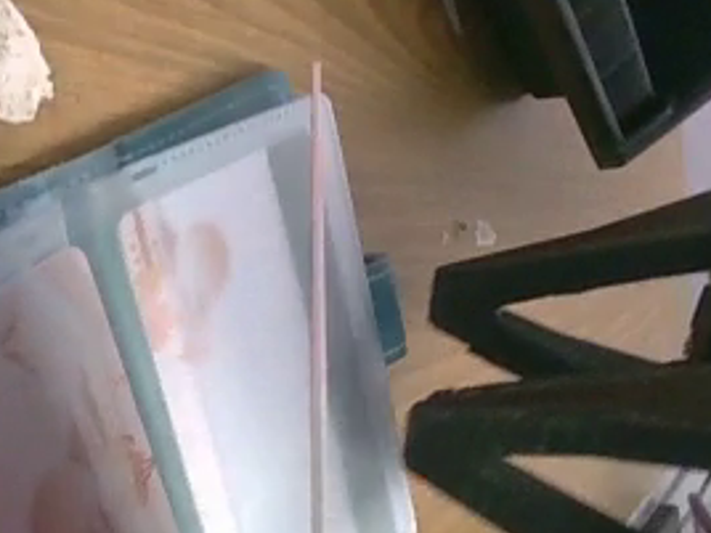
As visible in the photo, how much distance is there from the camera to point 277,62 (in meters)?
0.209

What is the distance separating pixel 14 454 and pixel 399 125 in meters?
0.162

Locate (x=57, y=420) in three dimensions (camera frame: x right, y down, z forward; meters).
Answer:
(-0.037, 0.019, 0.129)

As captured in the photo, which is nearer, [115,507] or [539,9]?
[115,507]

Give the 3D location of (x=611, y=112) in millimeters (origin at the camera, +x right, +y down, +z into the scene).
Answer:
(78, -47, 325)

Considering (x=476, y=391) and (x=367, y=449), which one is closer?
(x=476, y=391)

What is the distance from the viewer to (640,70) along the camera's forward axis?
323mm

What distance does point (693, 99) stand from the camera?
342mm

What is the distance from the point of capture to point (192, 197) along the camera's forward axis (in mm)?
158

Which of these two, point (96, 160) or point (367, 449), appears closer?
point (96, 160)

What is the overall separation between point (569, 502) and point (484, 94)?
168 millimetres

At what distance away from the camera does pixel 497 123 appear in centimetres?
33.5

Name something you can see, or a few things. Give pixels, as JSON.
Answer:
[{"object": "card", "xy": [317, 364]}]

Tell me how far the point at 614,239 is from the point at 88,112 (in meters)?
0.110

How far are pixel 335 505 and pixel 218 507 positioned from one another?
0.114ft

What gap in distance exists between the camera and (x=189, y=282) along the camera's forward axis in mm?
157

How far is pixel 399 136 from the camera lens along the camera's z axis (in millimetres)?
263

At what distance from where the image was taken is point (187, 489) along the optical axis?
153 millimetres
